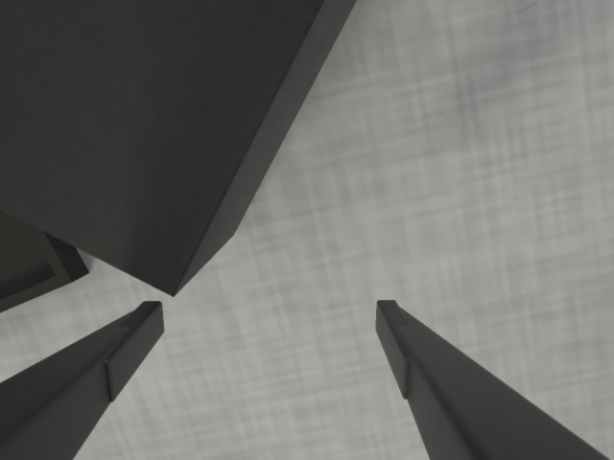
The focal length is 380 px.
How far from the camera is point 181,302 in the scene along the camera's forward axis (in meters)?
0.199

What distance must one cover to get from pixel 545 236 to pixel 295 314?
0.427ft

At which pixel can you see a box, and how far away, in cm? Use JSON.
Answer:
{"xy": [151, 119], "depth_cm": 9.8}

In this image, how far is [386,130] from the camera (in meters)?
0.179

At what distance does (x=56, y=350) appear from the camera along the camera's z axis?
0.205 meters

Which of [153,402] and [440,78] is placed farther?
[153,402]

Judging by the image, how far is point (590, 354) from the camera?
20.0 centimetres

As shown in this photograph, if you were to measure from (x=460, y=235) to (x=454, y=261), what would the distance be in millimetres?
13

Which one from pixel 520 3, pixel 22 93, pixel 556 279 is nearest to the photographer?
pixel 22 93

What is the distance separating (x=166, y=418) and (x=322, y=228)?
0.138 metres

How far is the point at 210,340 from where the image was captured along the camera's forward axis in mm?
203

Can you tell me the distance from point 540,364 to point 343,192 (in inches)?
5.48

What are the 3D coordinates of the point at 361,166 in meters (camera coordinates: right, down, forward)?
(0.026, -0.031, 0.183)

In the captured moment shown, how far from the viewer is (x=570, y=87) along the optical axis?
0.571 ft

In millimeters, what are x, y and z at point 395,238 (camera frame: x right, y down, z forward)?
(44, 4, 190)

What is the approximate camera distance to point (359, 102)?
0.177 meters

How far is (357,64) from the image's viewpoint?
0.174 metres

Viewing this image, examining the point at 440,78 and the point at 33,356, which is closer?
the point at 440,78
